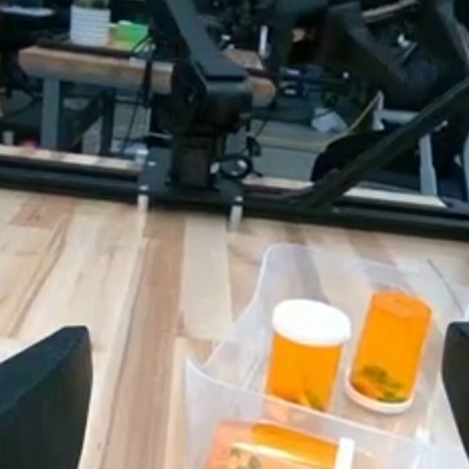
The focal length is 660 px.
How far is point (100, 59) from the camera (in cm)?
207.8
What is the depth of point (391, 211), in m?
0.829
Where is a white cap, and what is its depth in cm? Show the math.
Pixel: (312, 324)
Edges: (274, 315), (350, 331)
Apparent size = sqrt((350 - 274)^2 + (331 - 315)^2) = 78 px
True size ≈ 4.5 cm
Depth = focal length * true size / apparent size = 660 * 4.5 / 78 = 38.1 cm
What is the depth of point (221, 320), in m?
0.534
